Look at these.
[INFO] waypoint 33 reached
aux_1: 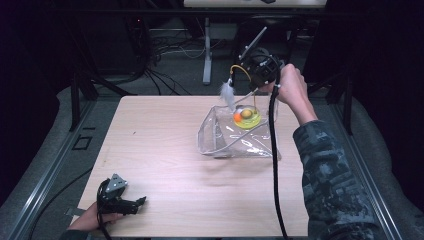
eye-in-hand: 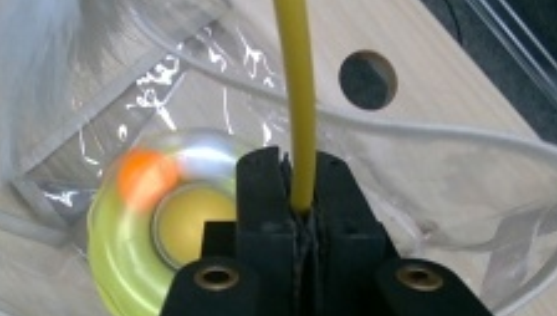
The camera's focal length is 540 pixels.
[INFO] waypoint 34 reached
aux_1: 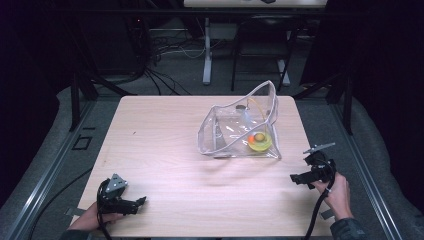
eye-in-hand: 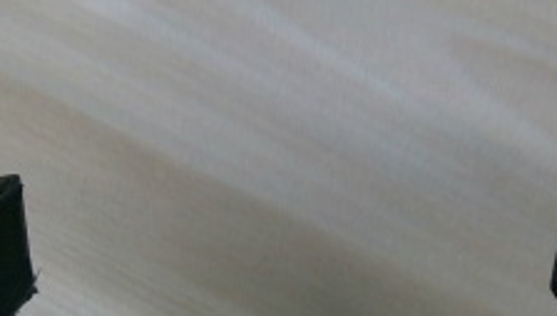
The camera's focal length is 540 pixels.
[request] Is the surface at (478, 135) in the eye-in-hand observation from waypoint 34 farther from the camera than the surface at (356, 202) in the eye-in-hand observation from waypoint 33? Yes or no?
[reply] yes
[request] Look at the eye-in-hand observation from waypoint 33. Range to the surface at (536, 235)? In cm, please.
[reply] 24.2cm
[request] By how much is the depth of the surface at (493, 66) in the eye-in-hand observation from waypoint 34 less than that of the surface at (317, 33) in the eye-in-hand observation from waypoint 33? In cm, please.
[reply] 27.2cm
